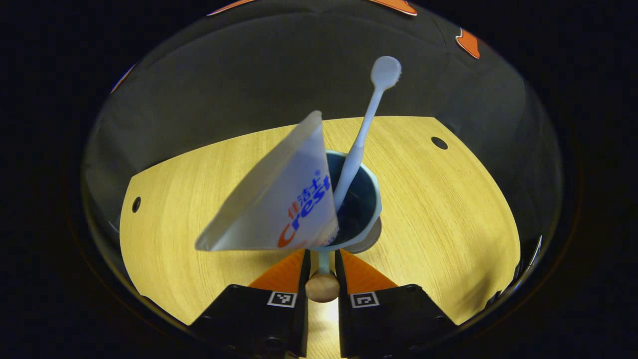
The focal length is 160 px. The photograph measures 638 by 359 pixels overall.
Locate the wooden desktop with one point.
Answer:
(449, 209)

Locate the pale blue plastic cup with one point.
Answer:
(366, 209)

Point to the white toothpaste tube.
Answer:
[279,200]

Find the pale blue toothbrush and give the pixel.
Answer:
(361, 134)

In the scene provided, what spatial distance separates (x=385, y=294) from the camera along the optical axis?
56 millimetres

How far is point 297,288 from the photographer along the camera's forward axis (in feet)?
0.23

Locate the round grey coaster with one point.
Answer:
(366,239)

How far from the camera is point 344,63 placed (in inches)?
7.66
